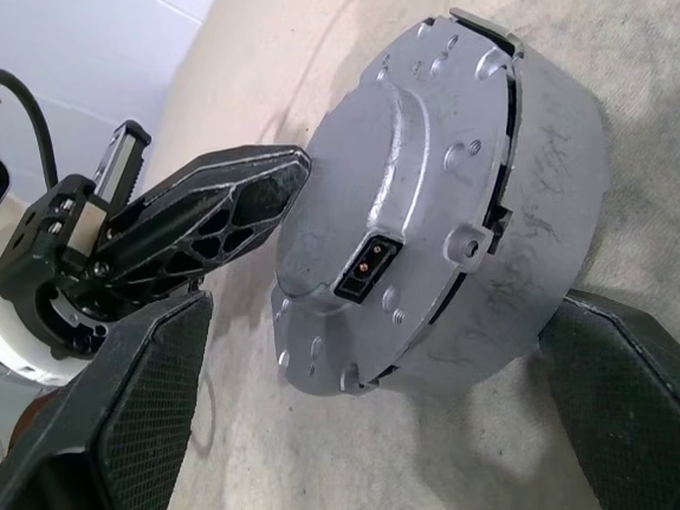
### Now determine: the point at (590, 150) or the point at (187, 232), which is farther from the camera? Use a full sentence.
Between the point at (590, 150) and the point at (187, 232), the one lying at greater depth is the point at (187, 232).

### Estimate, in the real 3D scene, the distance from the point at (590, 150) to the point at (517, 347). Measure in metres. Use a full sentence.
distance from the point at (590, 150) to the point at (517, 347) is roughly 0.039m

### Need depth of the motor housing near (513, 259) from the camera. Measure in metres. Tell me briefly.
The depth of the motor housing near (513, 259) is 0.080m.

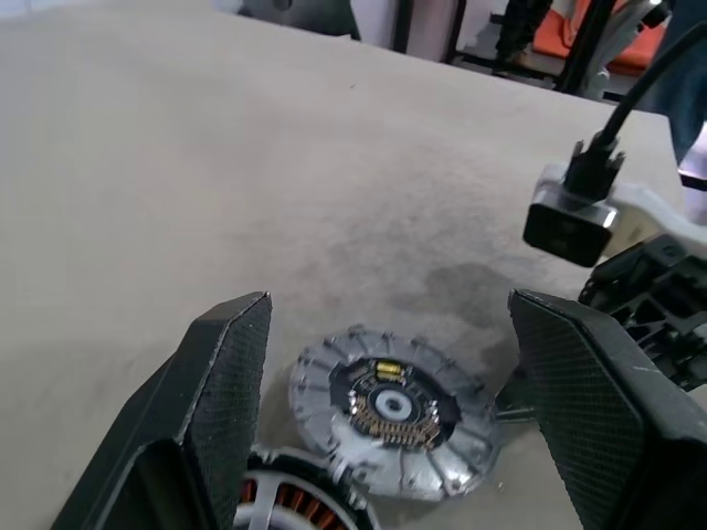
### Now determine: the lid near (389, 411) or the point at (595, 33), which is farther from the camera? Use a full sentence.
Between the lid near (389, 411) and the point at (595, 33), the one lying at greater depth is the point at (595, 33).

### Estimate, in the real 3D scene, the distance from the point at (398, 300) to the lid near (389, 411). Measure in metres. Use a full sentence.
distance from the point at (398, 300) to the lid near (389, 411) is roughly 0.080m

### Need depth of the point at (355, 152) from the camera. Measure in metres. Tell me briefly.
The depth of the point at (355, 152) is 0.354m.

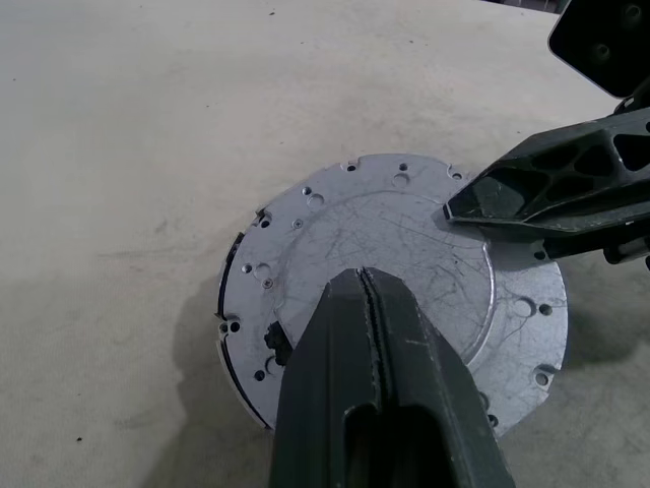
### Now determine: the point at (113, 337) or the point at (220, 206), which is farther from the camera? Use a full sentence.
Between the point at (113, 337) and the point at (220, 206), the one lying at greater depth is the point at (220, 206).

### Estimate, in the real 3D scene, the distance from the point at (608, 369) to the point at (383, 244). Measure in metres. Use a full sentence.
distance from the point at (608, 369) to the point at (383, 244) is roughly 0.098m

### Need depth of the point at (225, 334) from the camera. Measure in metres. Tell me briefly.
The depth of the point at (225, 334) is 0.115m.

